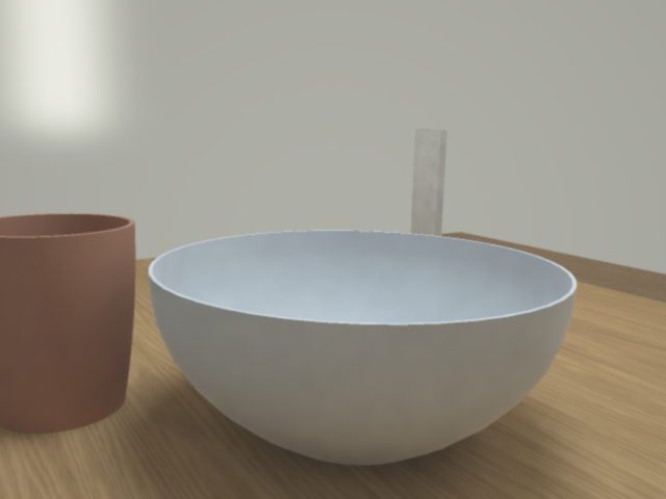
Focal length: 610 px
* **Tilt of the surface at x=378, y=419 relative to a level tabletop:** 60 deg
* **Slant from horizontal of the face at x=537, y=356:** 79 deg
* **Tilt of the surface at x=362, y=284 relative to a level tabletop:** 67 deg
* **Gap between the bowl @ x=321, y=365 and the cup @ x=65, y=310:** 0.019 meters
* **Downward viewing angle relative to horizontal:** 11 deg
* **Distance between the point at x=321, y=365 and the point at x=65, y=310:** 0.160 meters
